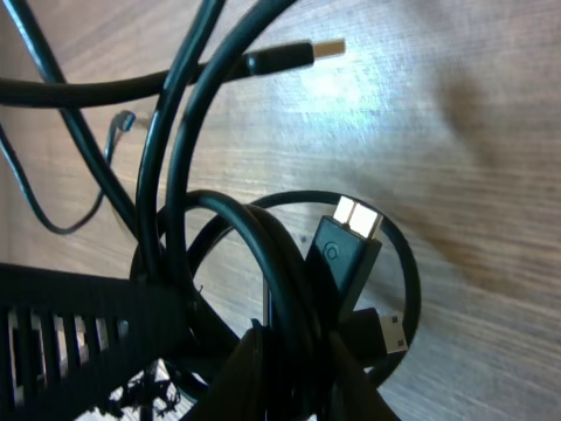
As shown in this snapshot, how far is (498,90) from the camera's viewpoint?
0.126 meters

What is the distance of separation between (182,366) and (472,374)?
0.105m

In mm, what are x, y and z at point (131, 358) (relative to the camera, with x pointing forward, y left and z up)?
(100, 39, -39)

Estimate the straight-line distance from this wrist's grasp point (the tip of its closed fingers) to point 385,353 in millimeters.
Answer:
32

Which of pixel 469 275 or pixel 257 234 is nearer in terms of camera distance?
pixel 257 234

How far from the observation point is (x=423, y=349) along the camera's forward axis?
15.0cm

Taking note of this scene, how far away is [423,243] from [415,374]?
0.180 ft

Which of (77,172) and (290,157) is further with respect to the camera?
(77,172)

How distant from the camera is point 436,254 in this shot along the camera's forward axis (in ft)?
0.474

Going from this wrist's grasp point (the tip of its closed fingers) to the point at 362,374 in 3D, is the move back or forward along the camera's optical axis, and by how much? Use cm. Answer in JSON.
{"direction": "back", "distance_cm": 2.7}

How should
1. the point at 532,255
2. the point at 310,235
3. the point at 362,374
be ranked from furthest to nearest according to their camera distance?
the point at 310,235
the point at 532,255
the point at 362,374

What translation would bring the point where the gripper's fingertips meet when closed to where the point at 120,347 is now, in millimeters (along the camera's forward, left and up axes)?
(5, 45, -1)

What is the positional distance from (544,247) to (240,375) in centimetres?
10.8

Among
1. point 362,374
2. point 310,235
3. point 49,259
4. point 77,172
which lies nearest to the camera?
point 362,374

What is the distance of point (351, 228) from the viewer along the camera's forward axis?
0.101 metres

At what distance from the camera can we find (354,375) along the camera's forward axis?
0.067 m

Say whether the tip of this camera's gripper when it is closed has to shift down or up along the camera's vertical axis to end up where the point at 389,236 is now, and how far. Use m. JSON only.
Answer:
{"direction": "up", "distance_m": 0.024}

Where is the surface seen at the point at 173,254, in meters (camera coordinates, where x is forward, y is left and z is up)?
(0.108, 0.030, -0.012)

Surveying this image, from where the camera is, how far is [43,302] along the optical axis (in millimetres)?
94

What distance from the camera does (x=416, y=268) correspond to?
0.148 meters

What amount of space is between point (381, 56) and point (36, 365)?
155 mm

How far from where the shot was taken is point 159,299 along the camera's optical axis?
0.107 m

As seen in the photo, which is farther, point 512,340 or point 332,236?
point 512,340

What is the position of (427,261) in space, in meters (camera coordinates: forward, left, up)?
(0.147, -0.058, -0.020)

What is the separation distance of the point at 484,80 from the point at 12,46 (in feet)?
2.310

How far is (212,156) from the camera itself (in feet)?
0.800

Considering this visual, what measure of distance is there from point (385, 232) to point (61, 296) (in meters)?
0.114
